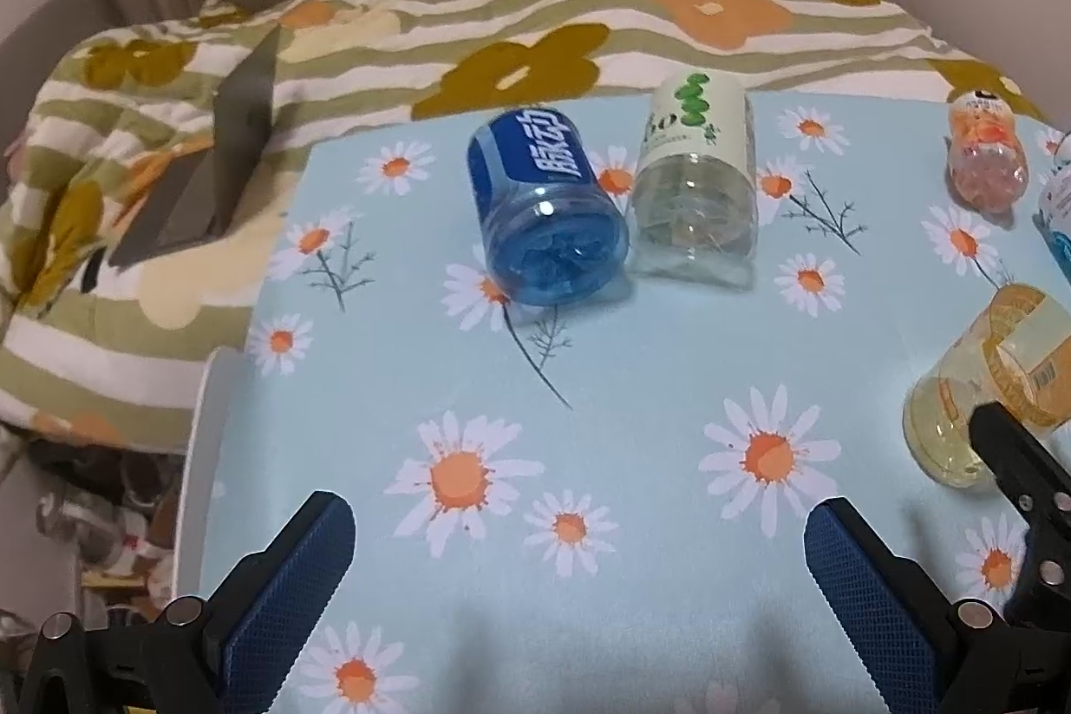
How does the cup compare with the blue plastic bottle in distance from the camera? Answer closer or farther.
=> closer
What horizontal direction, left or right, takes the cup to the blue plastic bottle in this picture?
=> left
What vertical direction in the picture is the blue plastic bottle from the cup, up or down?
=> up
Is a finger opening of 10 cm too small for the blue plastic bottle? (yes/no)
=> No.
